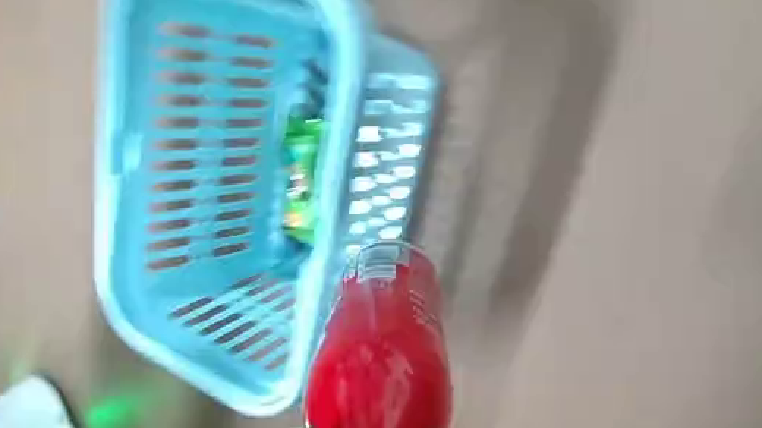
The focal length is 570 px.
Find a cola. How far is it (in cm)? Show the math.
Pixel: (377, 387)
Edges: (306, 423), (448, 425)
Size in the image = sqrt((448 - 306)^2 + (425 - 423)^2) = 142 px
Actual size ≈ 4.4 cm
Distance from the camera = focal length * actual size / size in the image = 570 * 4.4 / 142 = 17.7 cm
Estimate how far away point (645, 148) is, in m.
0.43
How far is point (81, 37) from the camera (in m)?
0.72
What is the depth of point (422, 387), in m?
0.18
